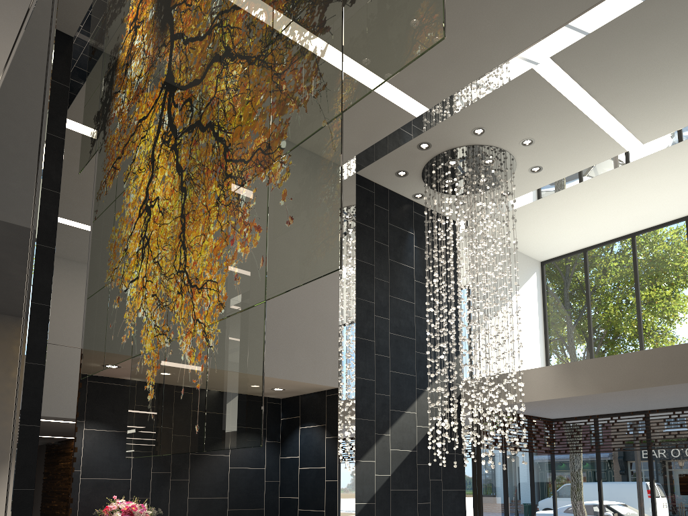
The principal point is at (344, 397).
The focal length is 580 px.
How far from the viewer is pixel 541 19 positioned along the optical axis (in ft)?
18.1

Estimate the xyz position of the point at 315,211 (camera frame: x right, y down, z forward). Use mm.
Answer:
(-102, -659, 2063)

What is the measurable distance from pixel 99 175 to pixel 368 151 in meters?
4.50

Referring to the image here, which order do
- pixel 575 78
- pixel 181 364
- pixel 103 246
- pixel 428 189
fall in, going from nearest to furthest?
pixel 181 364 < pixel 103 246 < pixel 575 78 < pixel 428 189

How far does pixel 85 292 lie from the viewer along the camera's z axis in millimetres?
5678

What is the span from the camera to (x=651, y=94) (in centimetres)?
658

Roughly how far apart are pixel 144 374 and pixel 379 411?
17.0 feet

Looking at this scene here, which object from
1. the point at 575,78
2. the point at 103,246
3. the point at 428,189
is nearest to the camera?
the point at 103,246

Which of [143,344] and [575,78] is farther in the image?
[575,78]

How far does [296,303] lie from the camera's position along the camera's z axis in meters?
7.27

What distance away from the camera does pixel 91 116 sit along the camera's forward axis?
4440mm

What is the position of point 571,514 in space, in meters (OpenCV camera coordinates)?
(4.11, 2.12, 10.46)

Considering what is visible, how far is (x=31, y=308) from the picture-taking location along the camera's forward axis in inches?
207

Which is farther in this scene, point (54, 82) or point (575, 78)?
point (575, 78)

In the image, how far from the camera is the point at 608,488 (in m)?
10.0

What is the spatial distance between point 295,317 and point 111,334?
383cm

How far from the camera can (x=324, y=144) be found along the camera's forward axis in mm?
2066

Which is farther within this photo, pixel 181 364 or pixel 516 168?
pixel 516 168

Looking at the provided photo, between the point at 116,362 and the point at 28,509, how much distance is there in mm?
2440

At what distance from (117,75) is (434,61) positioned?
3.50m

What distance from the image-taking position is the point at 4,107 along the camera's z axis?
4.09 ft

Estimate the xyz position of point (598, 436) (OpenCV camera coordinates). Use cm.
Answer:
(446, 69, 1016)

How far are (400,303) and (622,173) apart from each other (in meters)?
3.61
